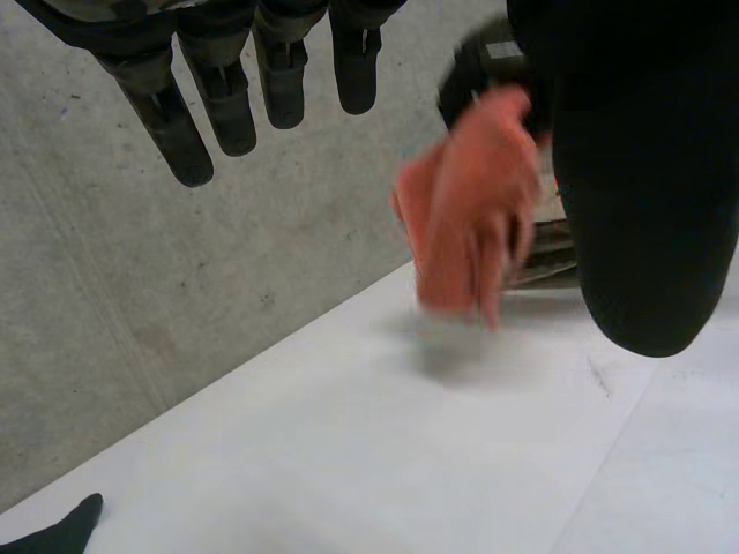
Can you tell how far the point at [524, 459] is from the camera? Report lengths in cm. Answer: 33.3cm
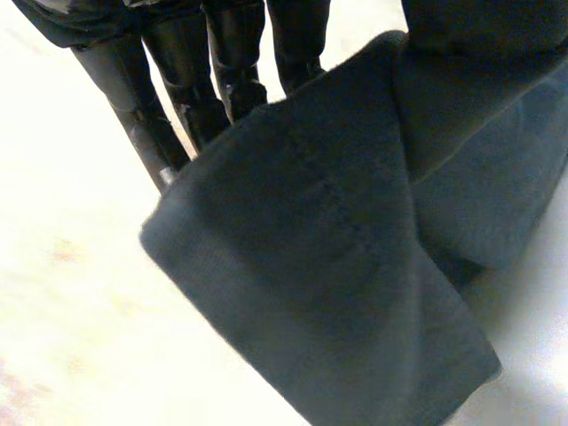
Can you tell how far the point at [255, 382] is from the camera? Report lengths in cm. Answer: 61.6cm
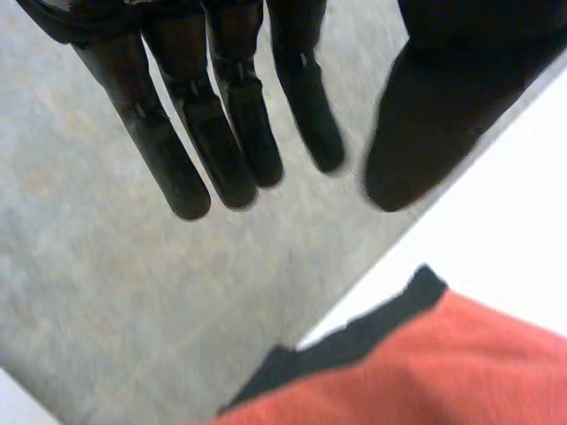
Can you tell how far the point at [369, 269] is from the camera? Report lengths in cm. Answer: 55.1cm
